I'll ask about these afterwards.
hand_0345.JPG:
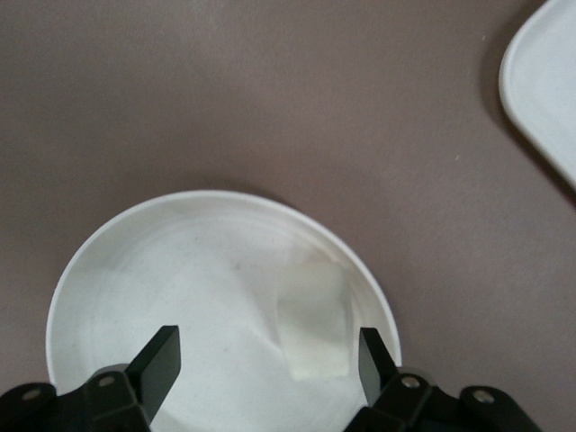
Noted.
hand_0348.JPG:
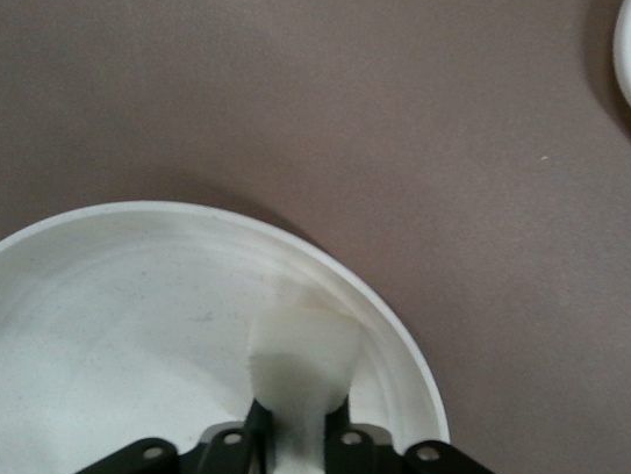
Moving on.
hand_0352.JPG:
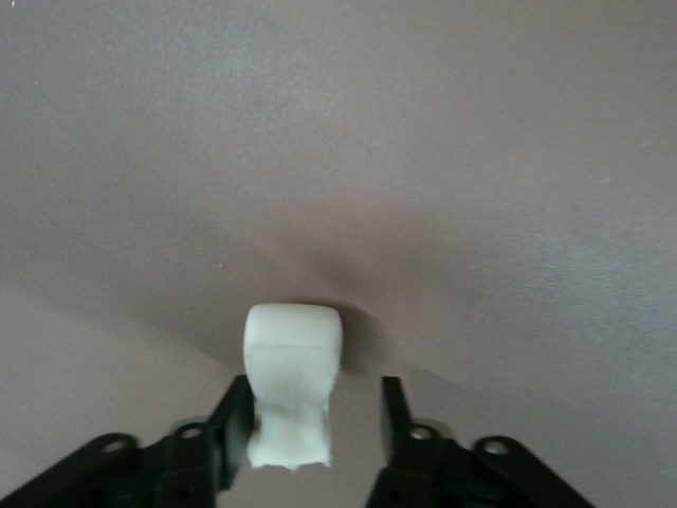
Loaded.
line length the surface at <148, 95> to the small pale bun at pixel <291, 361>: 12 cm
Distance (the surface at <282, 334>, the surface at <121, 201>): 9 cm
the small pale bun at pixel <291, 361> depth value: 15 cm
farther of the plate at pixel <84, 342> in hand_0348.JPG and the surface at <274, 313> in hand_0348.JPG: the plate at pixel <84, 342> in hand_0348.JPG
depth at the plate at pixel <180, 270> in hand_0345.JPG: 20 cm
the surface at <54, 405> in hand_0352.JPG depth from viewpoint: 19 cm
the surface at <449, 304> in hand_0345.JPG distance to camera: 20 cm
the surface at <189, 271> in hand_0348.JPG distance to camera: 16 cm
